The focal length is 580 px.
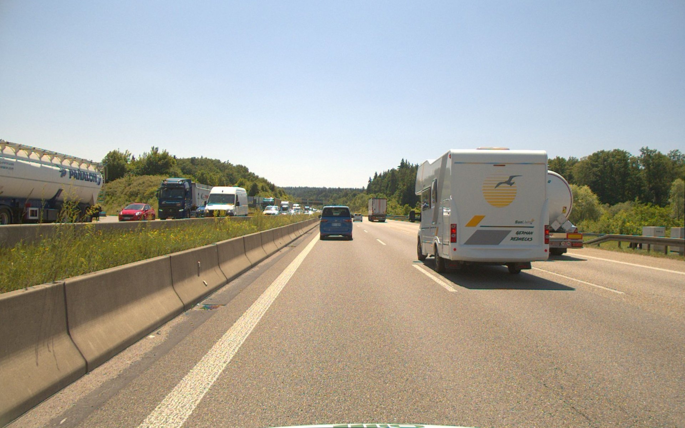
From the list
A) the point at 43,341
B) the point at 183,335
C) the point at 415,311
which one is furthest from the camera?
the point at 415,311

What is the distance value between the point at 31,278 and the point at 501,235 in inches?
361

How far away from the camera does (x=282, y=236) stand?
26.4m

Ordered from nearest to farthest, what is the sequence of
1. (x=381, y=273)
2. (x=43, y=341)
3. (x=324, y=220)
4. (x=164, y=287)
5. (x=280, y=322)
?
(x=43, y=341) < (x=280, y=322) < (x=164, y=287) < (x=381, y=273) < (x=324, y=220)

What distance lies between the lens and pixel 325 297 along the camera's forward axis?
10.2 meters

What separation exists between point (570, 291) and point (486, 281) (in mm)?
2185

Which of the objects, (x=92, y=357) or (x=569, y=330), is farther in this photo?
(x=569, y=330)

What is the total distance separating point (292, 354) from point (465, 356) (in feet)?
6.02

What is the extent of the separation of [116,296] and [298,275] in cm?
721

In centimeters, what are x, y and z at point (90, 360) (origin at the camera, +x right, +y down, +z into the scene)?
(-246, 136, 549)

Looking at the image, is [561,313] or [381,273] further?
[381,273]

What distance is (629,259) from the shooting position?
63.9 feet

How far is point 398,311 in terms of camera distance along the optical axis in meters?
8.95

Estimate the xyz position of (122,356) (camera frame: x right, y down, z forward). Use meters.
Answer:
(-2.39, 1.47, 6.10)

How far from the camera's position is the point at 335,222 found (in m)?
31.4

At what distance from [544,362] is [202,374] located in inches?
135

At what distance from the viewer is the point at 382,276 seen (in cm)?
1369

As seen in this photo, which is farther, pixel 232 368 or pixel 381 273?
pixel 381 273

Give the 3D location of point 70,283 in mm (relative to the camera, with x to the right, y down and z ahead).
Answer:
(-2703, 674, 5597)

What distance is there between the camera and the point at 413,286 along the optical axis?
11873mm

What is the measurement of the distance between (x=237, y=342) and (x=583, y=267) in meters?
12.8

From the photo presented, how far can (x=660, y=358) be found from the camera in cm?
612

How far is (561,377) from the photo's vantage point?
5.36 meters
